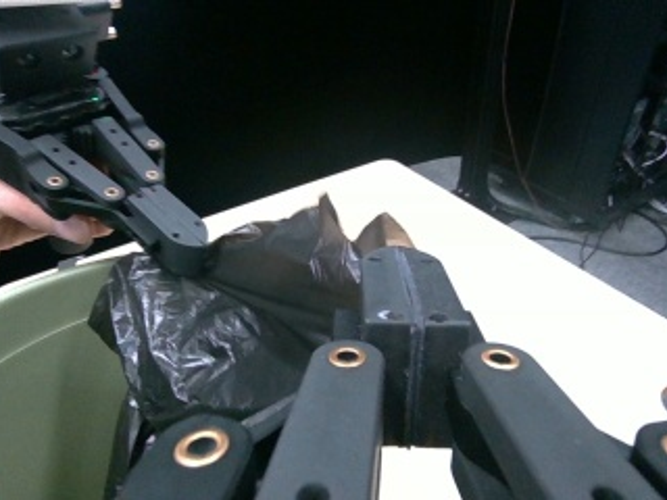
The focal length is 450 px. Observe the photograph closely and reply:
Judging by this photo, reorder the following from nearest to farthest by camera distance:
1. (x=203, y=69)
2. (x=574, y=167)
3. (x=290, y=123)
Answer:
1. (x=203, y=69)
2. (x=290, y=123)
3. (x=574, y=167)

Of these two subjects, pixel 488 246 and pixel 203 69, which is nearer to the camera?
pixel 488 246

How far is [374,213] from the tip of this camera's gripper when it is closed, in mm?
537

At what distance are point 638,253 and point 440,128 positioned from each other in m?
0.84

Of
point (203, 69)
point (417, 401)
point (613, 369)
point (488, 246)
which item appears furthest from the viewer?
point (203, 69)

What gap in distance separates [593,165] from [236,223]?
1.33 m

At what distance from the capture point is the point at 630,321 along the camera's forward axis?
0.45 m

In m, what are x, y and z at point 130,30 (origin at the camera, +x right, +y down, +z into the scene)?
(-0.451, -0.490, 1.020)

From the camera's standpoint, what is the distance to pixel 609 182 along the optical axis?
1.51 metres

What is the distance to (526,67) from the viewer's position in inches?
56.48

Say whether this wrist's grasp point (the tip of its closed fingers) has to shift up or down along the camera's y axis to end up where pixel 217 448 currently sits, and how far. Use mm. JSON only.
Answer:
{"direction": "down", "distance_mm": 17}

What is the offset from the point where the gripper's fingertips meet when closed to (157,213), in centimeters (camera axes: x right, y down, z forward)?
(-9.1, -2.3, 9.3)

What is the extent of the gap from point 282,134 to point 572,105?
926 mm

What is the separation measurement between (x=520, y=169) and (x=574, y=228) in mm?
305

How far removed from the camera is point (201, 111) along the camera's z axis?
1.18 metres

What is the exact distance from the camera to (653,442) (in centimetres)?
5.2

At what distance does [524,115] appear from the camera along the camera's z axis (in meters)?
1.52

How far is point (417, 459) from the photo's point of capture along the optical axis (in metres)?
0.35

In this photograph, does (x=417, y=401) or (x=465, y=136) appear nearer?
(x=417, y=401)

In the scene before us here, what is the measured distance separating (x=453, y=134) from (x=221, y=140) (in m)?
0.85

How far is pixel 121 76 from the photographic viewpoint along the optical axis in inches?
41.67

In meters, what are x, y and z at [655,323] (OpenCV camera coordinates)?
(0.331, 0.076, 0.449)

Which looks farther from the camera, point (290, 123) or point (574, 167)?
point (574, 167)

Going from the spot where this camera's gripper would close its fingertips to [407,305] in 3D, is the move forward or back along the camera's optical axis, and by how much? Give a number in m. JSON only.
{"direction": "back", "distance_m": 0.027}

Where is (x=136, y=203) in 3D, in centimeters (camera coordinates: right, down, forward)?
(-8.7, -2.1, 20.3)

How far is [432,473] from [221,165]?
1096 mm

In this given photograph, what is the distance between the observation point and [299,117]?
132.2cm
